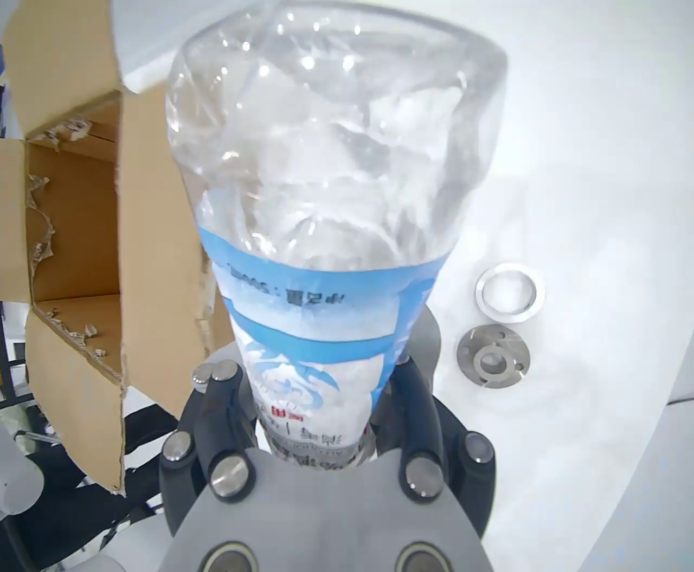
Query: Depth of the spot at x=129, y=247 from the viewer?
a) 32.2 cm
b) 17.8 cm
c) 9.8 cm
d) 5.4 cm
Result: b) 17.8 cm
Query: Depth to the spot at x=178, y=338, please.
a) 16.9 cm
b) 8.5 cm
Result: a) 16.9 cm
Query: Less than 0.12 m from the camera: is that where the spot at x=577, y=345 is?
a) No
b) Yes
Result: a) No
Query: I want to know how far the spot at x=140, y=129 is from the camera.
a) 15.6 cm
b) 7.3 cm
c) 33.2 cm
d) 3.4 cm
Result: a) 15.6 cm
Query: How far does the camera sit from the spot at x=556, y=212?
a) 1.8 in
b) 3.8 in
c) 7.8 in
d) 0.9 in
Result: c) 7.8 in
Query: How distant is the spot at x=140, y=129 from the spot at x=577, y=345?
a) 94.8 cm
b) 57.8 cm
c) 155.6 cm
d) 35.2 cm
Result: d) 35.2 cm
